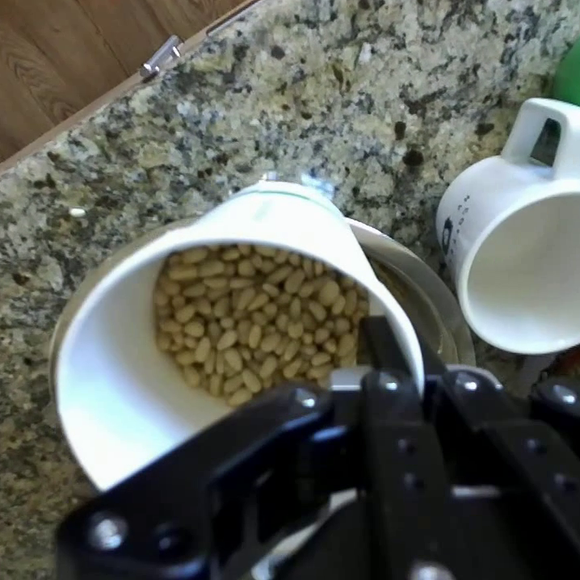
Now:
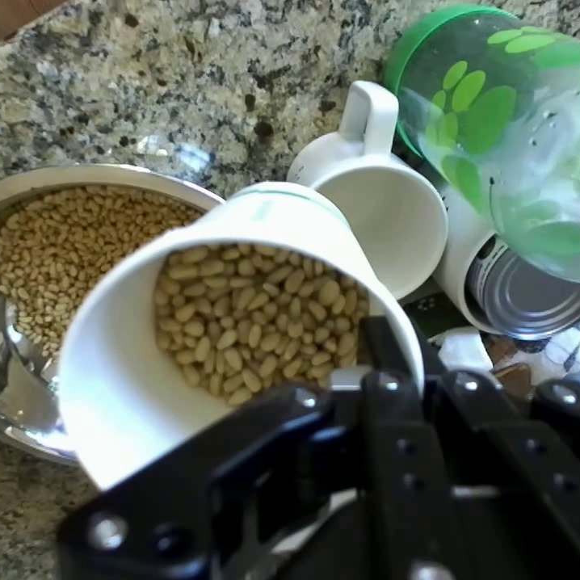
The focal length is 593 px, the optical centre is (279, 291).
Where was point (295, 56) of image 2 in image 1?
[451, 77]
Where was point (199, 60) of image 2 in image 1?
[347, 89]
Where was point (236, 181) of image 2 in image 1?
[380, 215]
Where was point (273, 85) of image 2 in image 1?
[426, 110]
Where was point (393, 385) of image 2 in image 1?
on the gripper
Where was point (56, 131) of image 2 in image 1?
[193, 173]
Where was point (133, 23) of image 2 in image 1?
[280, 55]
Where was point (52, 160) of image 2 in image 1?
[188, 204]
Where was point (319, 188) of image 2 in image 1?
[504, 220]
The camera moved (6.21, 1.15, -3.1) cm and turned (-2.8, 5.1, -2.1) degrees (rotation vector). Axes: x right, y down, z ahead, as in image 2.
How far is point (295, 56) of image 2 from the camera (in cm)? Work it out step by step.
In image 1: (451, 77)
Lens distortion: small
Without the rotation = (451, 77) rotated by (2.8, -5.1, 2.1) degrees = (406, 54)
Parallax in x = 406 - 295 = 111 px
Pixels from centre = 406 - 279 = 127 px
Depth = (focal length * move right - pixels from centre * move ahead) / parallax = (593 * 6.21 - 127 * (-3.1)) / 111 = (3682.53 - (-393.7)) / 111 = 4076.23 / 111 = 36.7 cm
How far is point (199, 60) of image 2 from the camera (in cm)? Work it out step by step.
In image 1: (347, 89)
Lens distortion: small
Without the rotation = (347, 89) rotated by (2.8, -5.1, 2.1) degrees = (303, 59)
Parallax in x = 303 - 199 = 104 px
Pixels from centre = 303 - 279 = 24 px
Depth = (focal length * move right - pixels from centre * move ahead) / parallax = (593 * 6.21 - 24 * (-3.1)) / 104 = (3682.53 - (-74.4)) / 104 = 3756.93 / 104 = 36.1 cm
